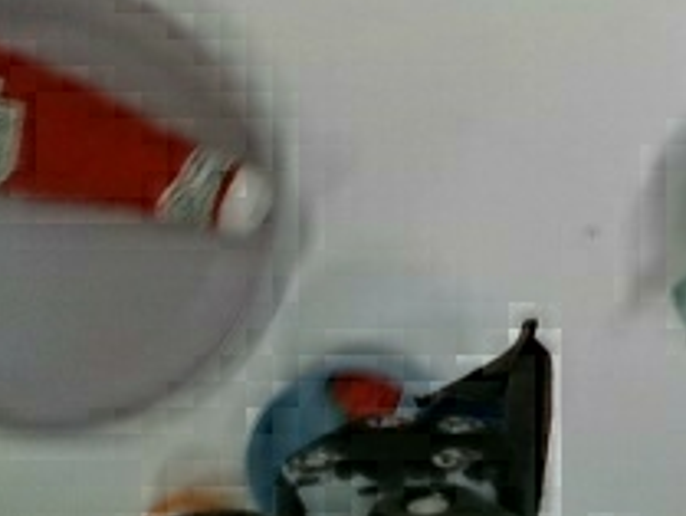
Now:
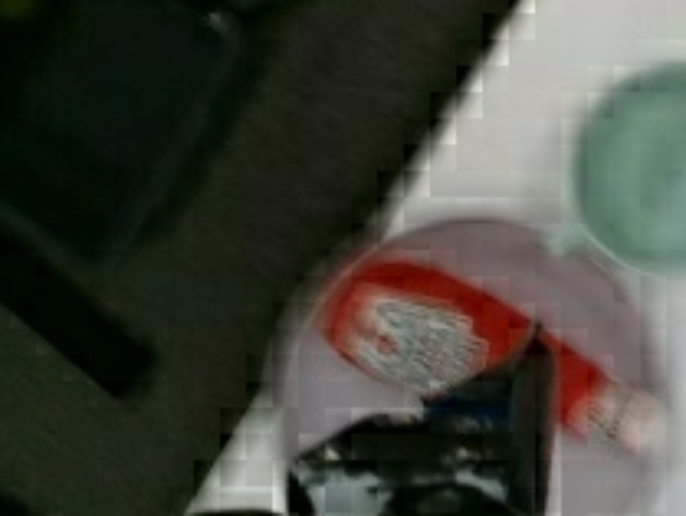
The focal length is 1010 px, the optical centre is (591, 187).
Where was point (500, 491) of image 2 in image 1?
on the gripper
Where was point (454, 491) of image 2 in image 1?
on the gripper
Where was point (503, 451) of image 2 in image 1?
on the gripper
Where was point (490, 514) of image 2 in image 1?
on the gripper
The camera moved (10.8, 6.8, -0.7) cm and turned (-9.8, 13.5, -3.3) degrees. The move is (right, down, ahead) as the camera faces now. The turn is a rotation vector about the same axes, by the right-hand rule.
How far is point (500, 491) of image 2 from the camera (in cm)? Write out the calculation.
Same point in image 1: it moves with the camera, so can't triangulate
Depth by eye: about 11.1 cm
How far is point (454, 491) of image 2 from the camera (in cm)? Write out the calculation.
Same point in image 1: it moves with the camera, so can't triangulate
Depth by eye: about 10.4 cm
